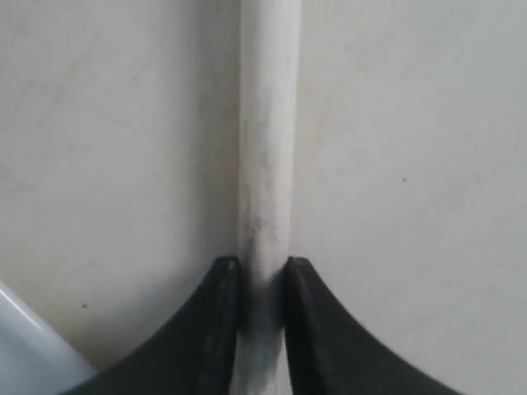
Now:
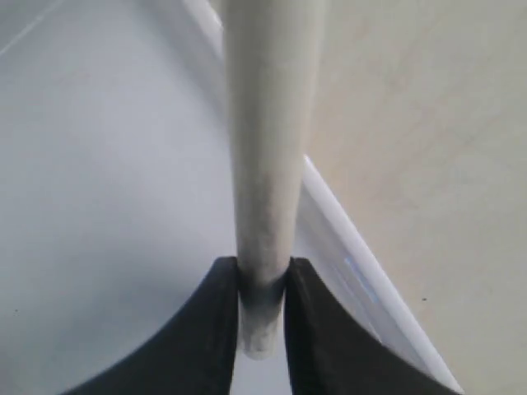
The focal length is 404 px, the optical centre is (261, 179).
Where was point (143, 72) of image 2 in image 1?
out of view
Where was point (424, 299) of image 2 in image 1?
[76, 302]
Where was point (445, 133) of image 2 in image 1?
[20, 90]
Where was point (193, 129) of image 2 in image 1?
out of view
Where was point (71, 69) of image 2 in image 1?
out of view
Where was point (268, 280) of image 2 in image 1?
moved
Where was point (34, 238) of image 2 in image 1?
out of view
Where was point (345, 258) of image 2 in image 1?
out of view
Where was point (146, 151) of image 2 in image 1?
out of view
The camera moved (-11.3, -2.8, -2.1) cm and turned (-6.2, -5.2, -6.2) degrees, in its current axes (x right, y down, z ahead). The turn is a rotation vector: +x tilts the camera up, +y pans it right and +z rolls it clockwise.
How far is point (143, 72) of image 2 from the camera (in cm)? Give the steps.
Same point in image 1: out of view, so can't triangulate
Depth ≈ 13.6 cm
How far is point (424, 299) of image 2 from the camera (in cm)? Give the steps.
Same point in image 1: (76, 302)
Lens distortion: small
Without the rotation = (76, 302) rotated by (6.2, 5.2, 6.2) degrees = (113, 235)
Parallax in x = 113 - 424 = -311 px
Pixels from centre = 113 - 261 = -148 px
Depth = (focal length × move right - pixels from centre × move ahead) / parallax = (404 × (-11.3) - (-148) × (-2.1)) / (-311) = (-4565.2 - 310.8) / (-311) = -4876 / (-311) = 15.7 cm
